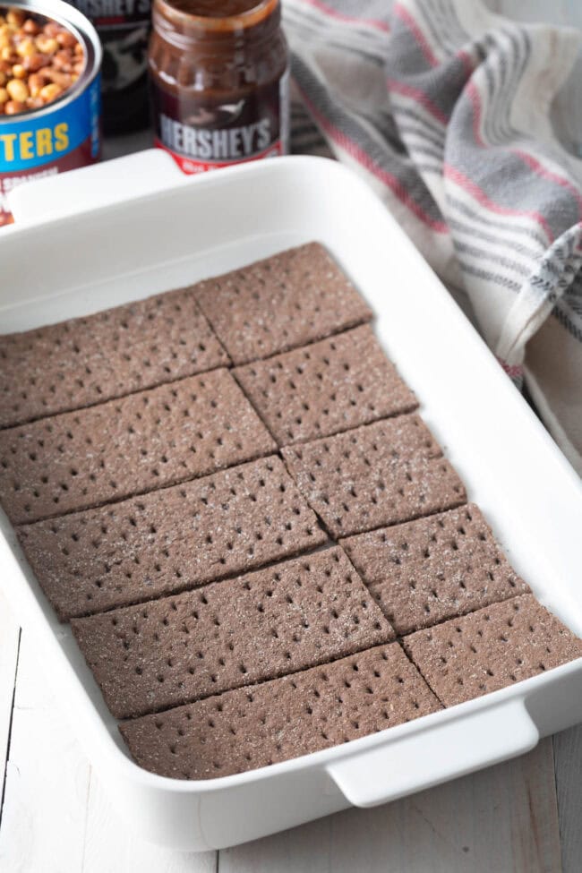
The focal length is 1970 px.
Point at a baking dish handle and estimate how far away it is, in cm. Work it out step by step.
Position in the image: (434, 754)
Edges: (338, 786), (533, 723)
Size in the image = sqrt((533 - 338)**2 + (786 - 723)**2) = 205 px
Actual size ~ 8.2 cm
Distance = focal length * actual size / size in the image = 1970 * 8.2 / 205 = 78.8 cm
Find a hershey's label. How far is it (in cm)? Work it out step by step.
Position in the image: (221, 128)
Edges: (157, 133), (286, 121)
Size in the image = sqrt((286 - 157)**2 + (133 - 121)**2) = 130 px
Actual size ~ 6.9 cm
Distance = focal length * actual size / size in the image = 1970 * 6.9 / 130 = 104.6 cm
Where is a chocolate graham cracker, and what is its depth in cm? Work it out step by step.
Position in the image: (230, 633)
Edges: (93, 668), (370, 598)
Size in the image = sqrt((370 - 93)**2 + (668 - 598)**2) = 286 px
Actual size ~ 12.5 cm
Distance = focal length * actual size / size in the image = 1970 * 12.5 / 286 = 86.1 cm
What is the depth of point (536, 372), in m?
1.028
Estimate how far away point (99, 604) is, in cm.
87.2
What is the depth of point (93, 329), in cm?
99.1
